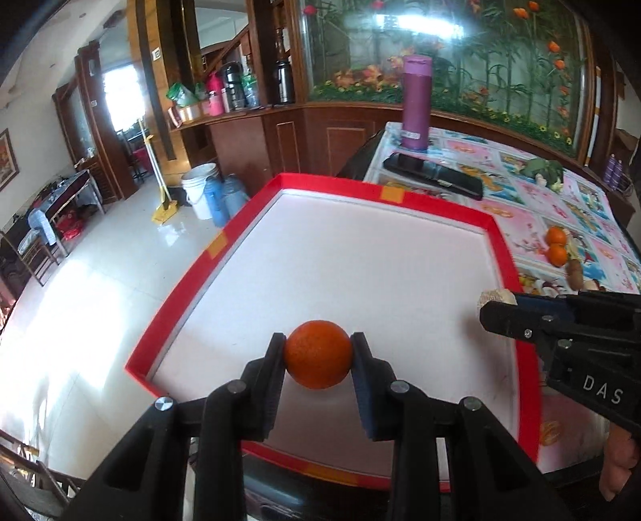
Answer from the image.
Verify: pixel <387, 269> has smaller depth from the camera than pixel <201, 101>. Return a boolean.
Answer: True
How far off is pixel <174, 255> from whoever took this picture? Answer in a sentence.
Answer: Pixel <174, 255> sits 1.49 m from the camera.
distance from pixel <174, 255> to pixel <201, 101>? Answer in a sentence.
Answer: Pixel <174, 255> and pixel <201, 101> are 1.14 m apart.
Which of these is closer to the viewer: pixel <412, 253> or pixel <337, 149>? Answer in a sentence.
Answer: Of pixel <412, 253> and pixel <337, 149>, the lower depth value goes to pixel <412, 253>.
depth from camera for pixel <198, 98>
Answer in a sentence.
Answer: Seen from the camera, pixel <198, 98> lies at a depth of 1.30 m.
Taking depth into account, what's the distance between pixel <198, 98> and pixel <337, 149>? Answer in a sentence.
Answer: Between pixel <198, 98> and pixel <337, 149>, the distance is 1.13 m.
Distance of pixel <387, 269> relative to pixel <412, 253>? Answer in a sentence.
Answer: The distance of pixel <412, 253> from pixel <387, 269> is about 0.04 m.
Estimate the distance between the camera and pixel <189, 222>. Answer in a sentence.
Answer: In this image, the depth of pixel <189, 222> is roughly 1.76 m.
